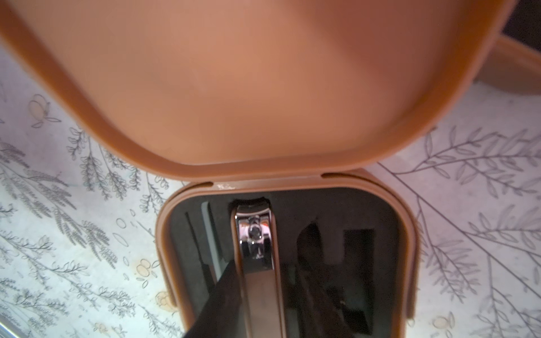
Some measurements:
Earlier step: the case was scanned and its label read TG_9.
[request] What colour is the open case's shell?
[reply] Orange-brown
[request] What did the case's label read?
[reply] The label read TG_9.
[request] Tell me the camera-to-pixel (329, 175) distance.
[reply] ~0.081 meters.
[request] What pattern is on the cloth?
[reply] It has a print of leafy sprigs and small flowers on a pale background.
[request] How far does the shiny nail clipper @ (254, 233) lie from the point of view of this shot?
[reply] ~0.086 meters.
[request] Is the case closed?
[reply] No, it's open.
